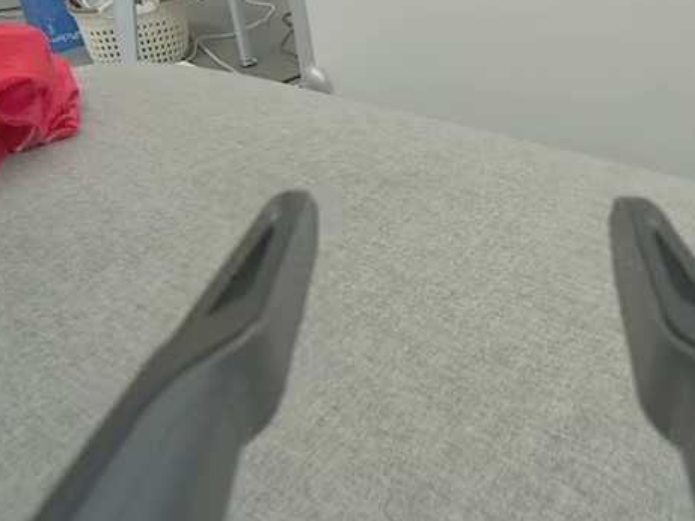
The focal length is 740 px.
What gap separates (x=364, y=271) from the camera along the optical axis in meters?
0.29

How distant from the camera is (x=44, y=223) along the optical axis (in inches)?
14.02

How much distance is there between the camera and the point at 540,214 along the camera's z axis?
314mm

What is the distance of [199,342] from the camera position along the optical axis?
0.09 metres

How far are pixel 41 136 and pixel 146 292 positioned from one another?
0.566 ft

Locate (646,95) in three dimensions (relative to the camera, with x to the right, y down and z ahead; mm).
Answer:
(231, -126, 539)

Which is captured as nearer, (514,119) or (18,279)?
(18,279)

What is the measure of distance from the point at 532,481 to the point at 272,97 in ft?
1.10

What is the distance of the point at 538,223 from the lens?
0.31m

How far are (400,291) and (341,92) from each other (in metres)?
0.57

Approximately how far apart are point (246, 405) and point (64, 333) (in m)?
0.22

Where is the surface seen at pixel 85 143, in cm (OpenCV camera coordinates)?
(-14.6, -6.6, 42.6)

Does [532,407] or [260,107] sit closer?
[532,407]

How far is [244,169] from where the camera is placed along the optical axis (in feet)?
1.23

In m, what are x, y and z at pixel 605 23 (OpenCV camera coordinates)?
(0.198, -0.181, 0.532)

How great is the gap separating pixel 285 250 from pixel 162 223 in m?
0.25

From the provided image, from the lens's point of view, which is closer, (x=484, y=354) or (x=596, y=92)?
(x=484, y=354)

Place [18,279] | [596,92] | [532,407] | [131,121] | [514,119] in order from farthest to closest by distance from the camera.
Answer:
1. [514,119]
2. [596,92]
3. [131,121]
4. [18,279]
5. [532,407]

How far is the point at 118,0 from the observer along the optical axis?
1223mm

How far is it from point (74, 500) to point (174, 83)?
47.4 cm

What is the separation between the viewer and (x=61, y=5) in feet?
5.45

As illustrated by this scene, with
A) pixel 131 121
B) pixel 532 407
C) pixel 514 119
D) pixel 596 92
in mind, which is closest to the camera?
pixel 532 407

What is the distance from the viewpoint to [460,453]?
0.21 m
